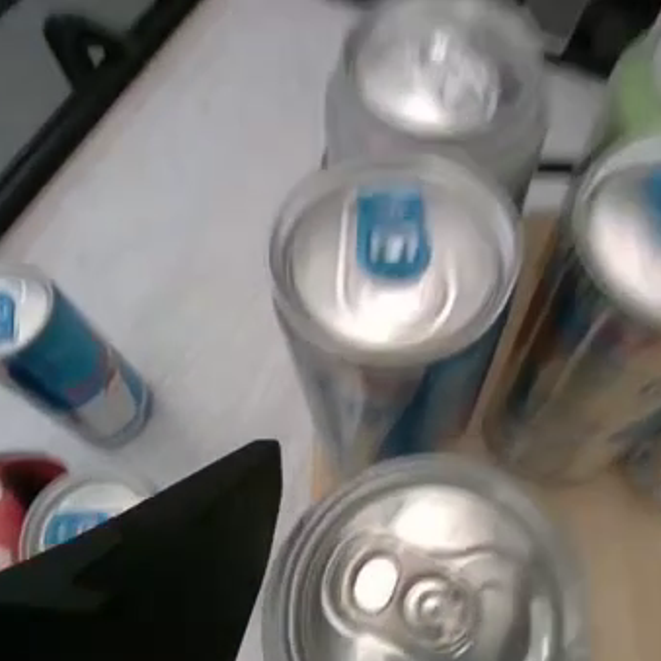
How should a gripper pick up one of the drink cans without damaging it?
Grip it gently around its sides and keep it upright, since thin metal dents easily.

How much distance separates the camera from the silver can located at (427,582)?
114 mm.

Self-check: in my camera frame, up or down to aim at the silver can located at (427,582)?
Down.

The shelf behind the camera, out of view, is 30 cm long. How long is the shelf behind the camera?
The shelf is 30 cm long.

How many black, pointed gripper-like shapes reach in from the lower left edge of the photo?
There is one.

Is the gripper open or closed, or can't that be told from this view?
Can't be told

